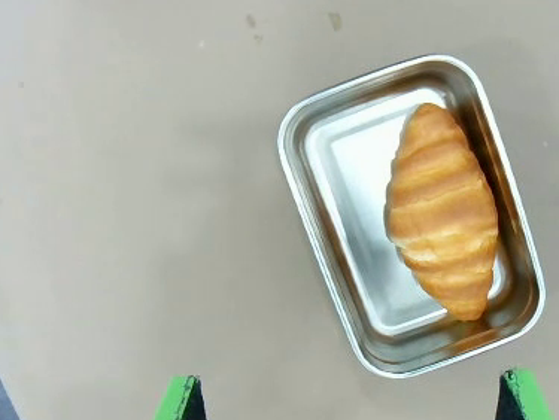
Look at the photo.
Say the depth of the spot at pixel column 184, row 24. roughly 37.0 cm
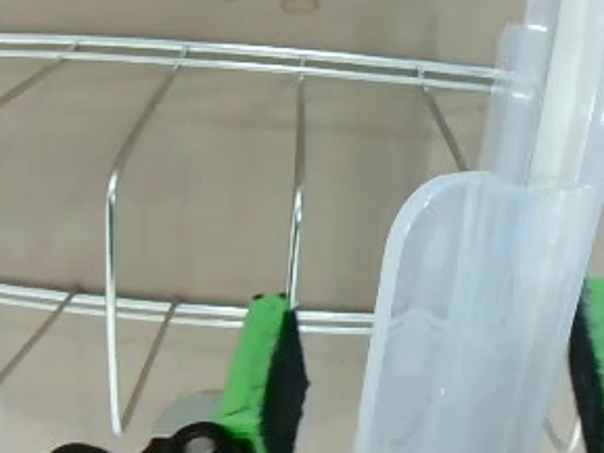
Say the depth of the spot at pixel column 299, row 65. roughly 23.9 cm
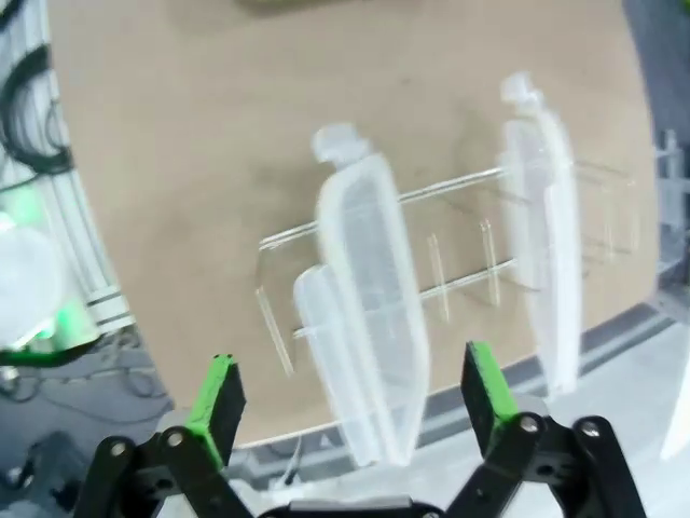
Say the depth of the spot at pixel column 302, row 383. roughly 36.6 cm
